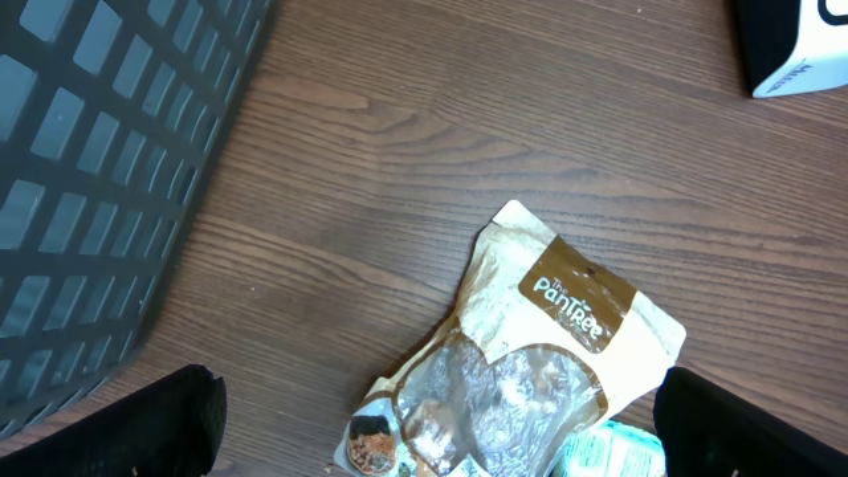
If you walked around to the far side and faced the camera, would the snack pouch at <554, 343> be on your right or left relative to the white barcode scanner at <793, 31>? right
Trading the positions of the snack pouch at <554, 343> and the white barcode scanner at <793, 31>, which of them, the white barcode scanner at <793, 31> or the snack pouch at <554, 343>, moves to the left? the white barcode scanner
Cutting away the image from the bottom up, is the white barcode scanner at <793, 31> gone before the snack pouch at <554, 343>? no
